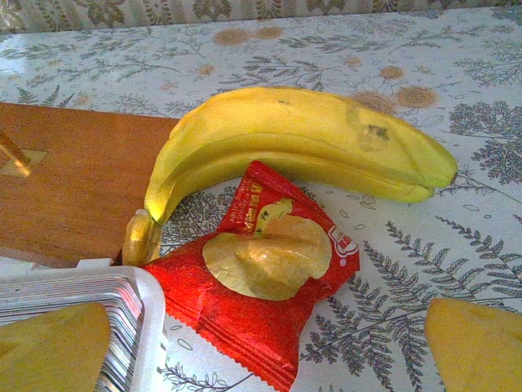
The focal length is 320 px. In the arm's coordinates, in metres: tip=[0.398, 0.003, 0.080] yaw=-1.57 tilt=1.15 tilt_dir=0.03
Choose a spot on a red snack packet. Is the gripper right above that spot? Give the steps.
Red snack packet: at (261, 303)
Going straight down, the gripper lands at: (274, 350)
Gap right in the picture ≈ -0.004 m
Gap up in the picture ≈ 0.017 m
Picture right, in the arm's axes = (cos(yaw), sin(yaw)) = (cos(-1.57), sin(-1.57)) = (0.001, -1.000)
Picture up, in the arm's axes = (-sin(yaw), cos(yaw)) = (1.000, 0.001)
Move = gap right · picture right + gap up · picture up = -0.004 · (0.001, -1.000) + 0.017 · (1.000, 0.001) = (0.017, 0.004) m
Goal = tip + move = (0.398, 0.003) + (0.017, 0.004) = (0.415, 0.007) m
Length of the move = √(0.017² + 0.004²) = 0.017 m
Lined up (within 0.02 m)? 0.017 < 0.02, so yes
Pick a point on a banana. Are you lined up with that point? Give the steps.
Banana: at (302, 143)
Going straight down, the gripper lands at: (274, 350)
Gap right in the picture ≈ 0.019 m
Gap up in the picture ≈ 0.095 m
Picture right, in the arm's axes = (cos(yaw), sin(yaw)) = (cos(-1.57), sin(-1.57)) = (0.001, -1.000)
Picture up, in the arm's axes = (-sin(yaw), cos(yaw)) = (1.000, 0.001)
Move = gap right · picture right + gap up · picture up = 0.019 · (0.001, -1.000) + 0.095 · (1.000, 0.001) = (0.095, -0.019) m
Goal = tip + move = (0.398, 0.003) + (0.095, -0.019) = (0.493, -0.016) m
Length of the move = √(0.095² + (-0.019)²) = 0.097 m
Lined up (within 0.02 m)? 0.097 ≥ 0.02, so no
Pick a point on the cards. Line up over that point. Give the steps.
Cards: at (77, 295)
Going straight down, the gripper lands at: (274, 350)
Gap right in the picture ≈ -0.067 m
Gap up in the picture ≈ 0.013 m
Picture right, in the arm's axes = (cos(yaw), sin(yaw)) = (cos(-1.57), sin(-1.57)) = (0.001, -1.000)
Picture up, in the arm's axes = (-sin(yaw), cos(yaw)) = (1.000, 0.001)
Move = gap right · picture right + gap up · picture up = -0.067 · (0.001, -1.000) + 0.013 · (1.000, 0.001) = (0.013, 0.067) m
Goal = tip + move = (0.398, 0.003) + (0.013, 0.067) = (0.411, 0.070) m
Length of the move = √(0.013² + 0.067²) = 0.068 m
Lined up already (within 0.02 m)? 0.068 ≥ 0.02, so no
